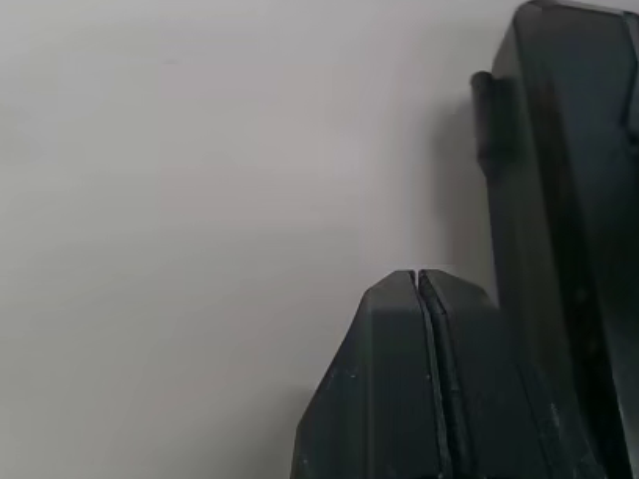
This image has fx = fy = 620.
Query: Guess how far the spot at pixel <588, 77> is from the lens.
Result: 5.1in
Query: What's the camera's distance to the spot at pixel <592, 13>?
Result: 5.7in
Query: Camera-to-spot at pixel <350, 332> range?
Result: 3.0in
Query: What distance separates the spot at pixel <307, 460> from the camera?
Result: 2.4in
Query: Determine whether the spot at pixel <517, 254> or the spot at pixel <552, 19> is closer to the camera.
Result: the spot at pixel <517, 254>
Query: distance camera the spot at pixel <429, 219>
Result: 5.6in
